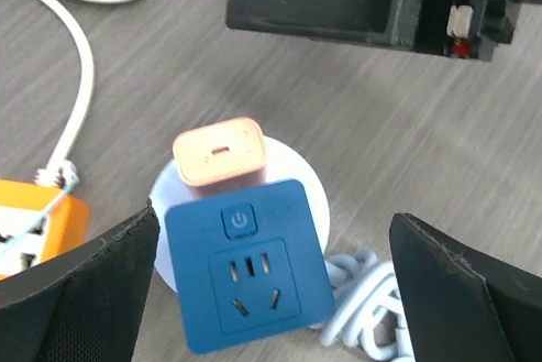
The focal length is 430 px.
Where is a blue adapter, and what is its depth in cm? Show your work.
Location: (251, 276)
Endpoints: (226, 193), (265, 337)
Span in the image = √((265 − 226)² + (337 − 193)²) = 149 px
Actual span ≈ 5.8 cm
Distance = focal length × actual span / span in the image = 430 × 5.8 / 149 = 16.7 cm
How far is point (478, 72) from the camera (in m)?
0.315
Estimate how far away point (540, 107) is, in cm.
31.0
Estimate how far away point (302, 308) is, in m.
0.170
